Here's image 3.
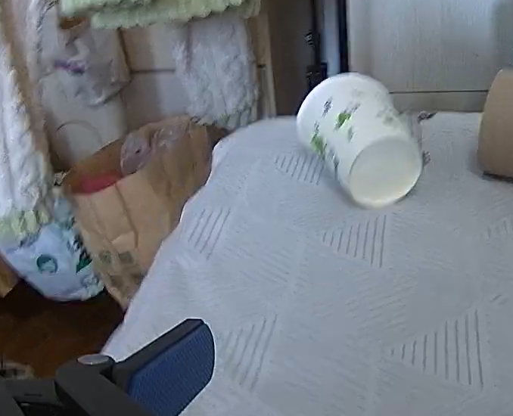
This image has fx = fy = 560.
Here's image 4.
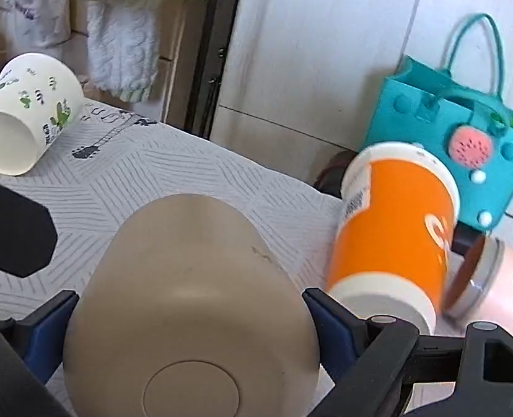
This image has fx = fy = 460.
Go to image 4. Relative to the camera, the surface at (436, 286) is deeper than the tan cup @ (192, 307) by 11.3 centimeters.
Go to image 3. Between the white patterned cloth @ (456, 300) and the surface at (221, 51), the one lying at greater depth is the surface at (221, 51).
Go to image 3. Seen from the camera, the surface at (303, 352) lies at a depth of 25.3 centimeters.
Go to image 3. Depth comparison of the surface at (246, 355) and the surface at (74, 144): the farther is the surface at (74, 144).
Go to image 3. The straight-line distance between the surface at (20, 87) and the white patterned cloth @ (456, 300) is 77.1 centimeters.
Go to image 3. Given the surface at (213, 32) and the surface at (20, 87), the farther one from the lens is the surface at (213, 32).
